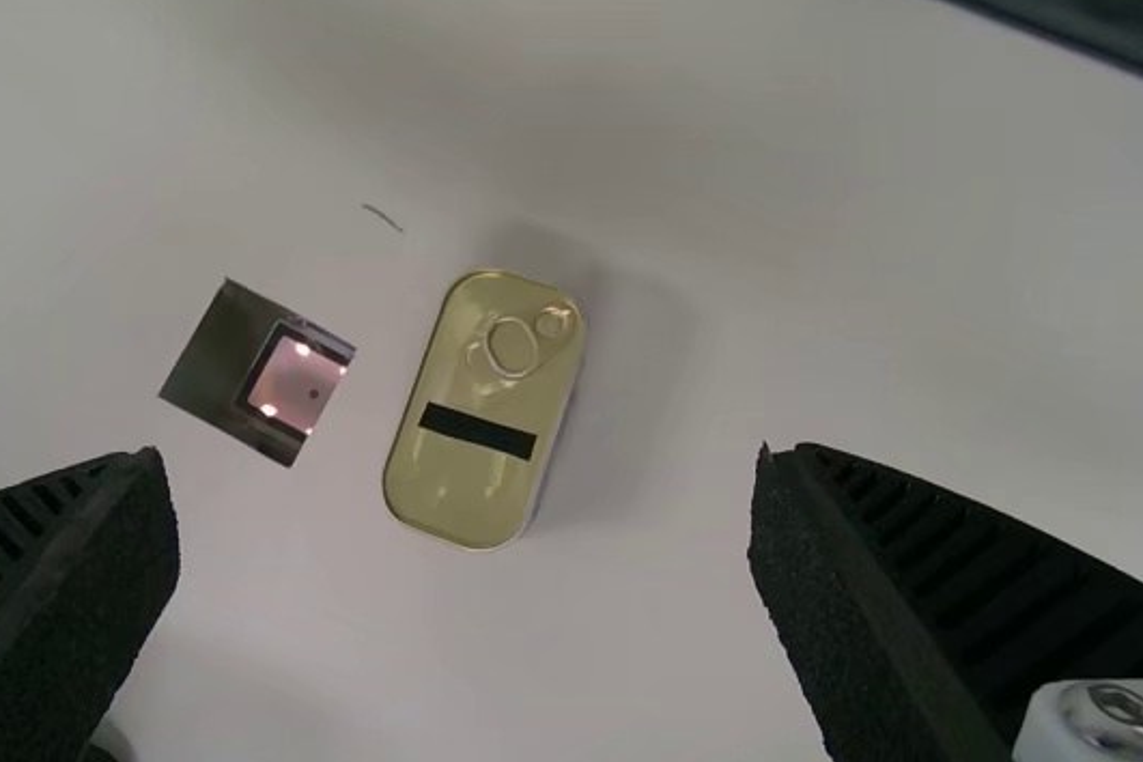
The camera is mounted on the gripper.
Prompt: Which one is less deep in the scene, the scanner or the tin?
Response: The tin

